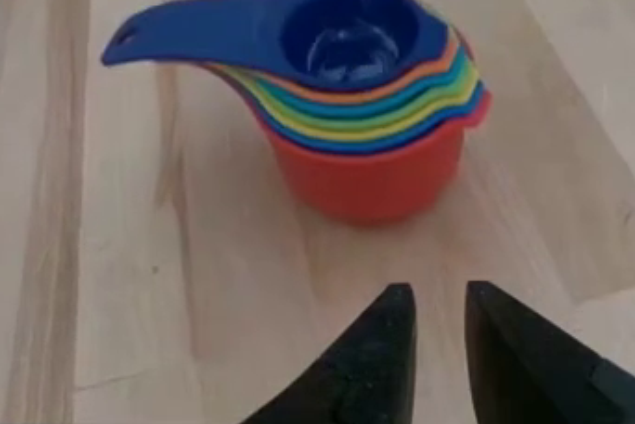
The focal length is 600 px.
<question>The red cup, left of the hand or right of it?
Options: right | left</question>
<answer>left</answer>
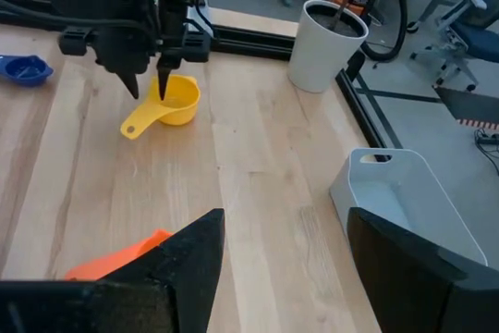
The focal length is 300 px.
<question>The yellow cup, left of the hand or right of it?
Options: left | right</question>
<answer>left</answer>
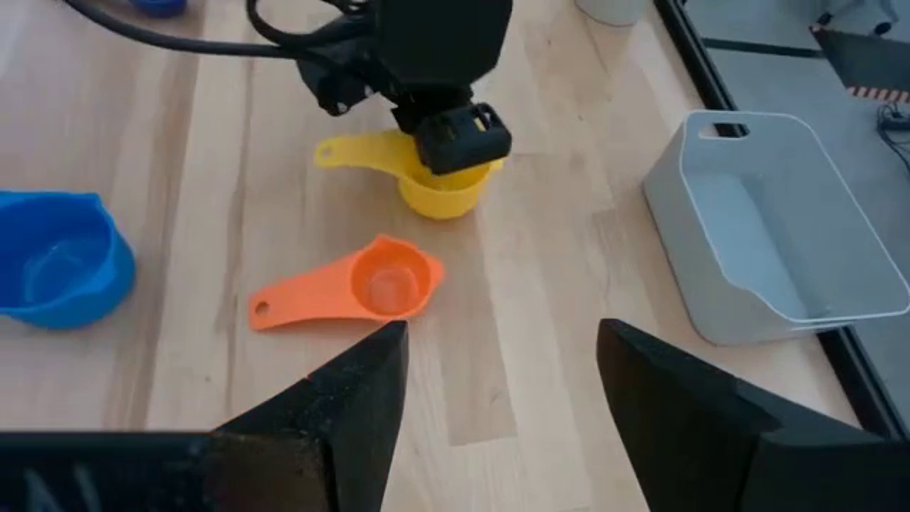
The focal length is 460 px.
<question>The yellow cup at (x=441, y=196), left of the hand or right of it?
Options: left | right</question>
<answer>left</answer>
